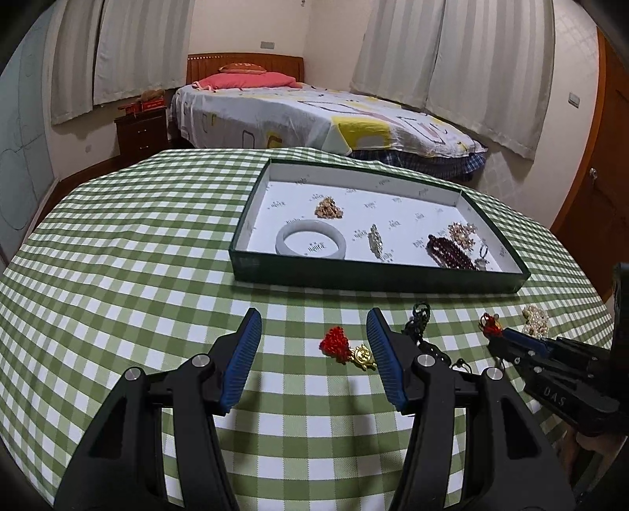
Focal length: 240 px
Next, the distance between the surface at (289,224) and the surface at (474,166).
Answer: 149.2 centimetres.
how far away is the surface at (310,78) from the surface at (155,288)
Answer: 295.8 centimetres.
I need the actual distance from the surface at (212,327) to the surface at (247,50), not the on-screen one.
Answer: 280.3 centimetres.
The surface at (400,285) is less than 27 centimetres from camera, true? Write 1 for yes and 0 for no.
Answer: 1
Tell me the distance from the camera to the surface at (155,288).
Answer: 17.8 centimetres.
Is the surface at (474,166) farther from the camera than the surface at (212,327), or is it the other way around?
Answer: The surface at (474,166).
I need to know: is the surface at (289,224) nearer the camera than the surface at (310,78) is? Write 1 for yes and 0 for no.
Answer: 1
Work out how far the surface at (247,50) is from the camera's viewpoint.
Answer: 179.4 centimetres.
